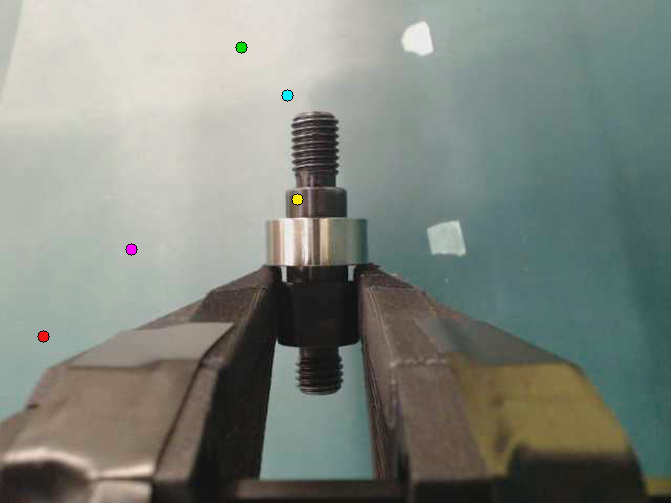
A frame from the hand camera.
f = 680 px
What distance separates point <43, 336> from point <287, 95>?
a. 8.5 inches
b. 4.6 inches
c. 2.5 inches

b

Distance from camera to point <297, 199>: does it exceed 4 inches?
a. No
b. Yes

b

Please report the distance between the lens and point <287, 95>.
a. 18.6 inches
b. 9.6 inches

b

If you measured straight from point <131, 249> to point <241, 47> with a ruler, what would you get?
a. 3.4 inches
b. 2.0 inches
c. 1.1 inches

a

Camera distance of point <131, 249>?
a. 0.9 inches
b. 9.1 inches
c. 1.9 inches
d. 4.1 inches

b

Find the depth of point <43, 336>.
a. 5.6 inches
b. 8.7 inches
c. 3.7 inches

b

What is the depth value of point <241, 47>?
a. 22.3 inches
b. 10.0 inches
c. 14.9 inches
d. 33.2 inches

b

